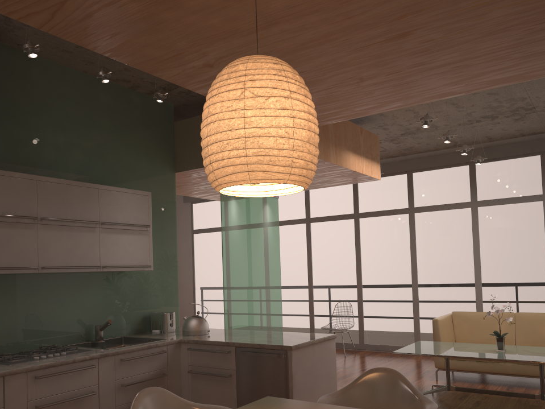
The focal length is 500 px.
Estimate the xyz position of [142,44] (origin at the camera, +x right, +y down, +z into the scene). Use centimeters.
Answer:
(-74, -90, 294)

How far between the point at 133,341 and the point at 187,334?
0.52 metres

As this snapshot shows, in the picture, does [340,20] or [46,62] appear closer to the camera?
[340,20]

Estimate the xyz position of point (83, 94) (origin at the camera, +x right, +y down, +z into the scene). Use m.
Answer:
(-1.76, -1.01, 4.79)

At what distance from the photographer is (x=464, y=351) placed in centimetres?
520

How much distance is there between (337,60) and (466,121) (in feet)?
13.8

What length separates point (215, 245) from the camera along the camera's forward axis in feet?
36.1

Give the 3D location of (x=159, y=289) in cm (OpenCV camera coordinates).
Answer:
(-120, 91, 527)

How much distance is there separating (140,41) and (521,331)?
19.1 ft

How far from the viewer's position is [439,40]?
9.94 feet

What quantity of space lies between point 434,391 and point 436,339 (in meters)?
1.10

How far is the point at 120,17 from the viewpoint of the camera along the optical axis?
2.65 metres

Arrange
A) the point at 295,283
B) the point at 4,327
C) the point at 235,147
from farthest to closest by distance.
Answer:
the point at 295,283 > the point at 4,327 > the point at 235,147

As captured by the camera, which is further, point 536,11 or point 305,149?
point 536,11

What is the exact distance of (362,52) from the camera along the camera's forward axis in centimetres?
316

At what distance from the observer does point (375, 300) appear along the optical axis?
8.81 meters

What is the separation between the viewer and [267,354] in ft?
12.8

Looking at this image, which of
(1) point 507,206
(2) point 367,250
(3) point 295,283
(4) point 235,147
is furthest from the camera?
(3) point 295,283

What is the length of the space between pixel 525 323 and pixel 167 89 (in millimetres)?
5219

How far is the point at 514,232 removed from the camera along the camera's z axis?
768 cm

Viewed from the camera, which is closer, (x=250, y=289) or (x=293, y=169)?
(x=293, y=169)

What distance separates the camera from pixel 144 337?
4.62 m

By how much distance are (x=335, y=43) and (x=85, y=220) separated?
244 centimetres
